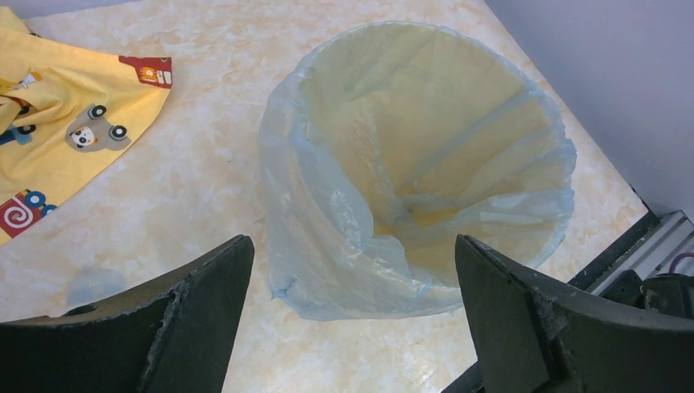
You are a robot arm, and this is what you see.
the bag at [417, 151] width, estimated (cm): 25.1
the bag at [417, 151] z-depth (cm): 43.3
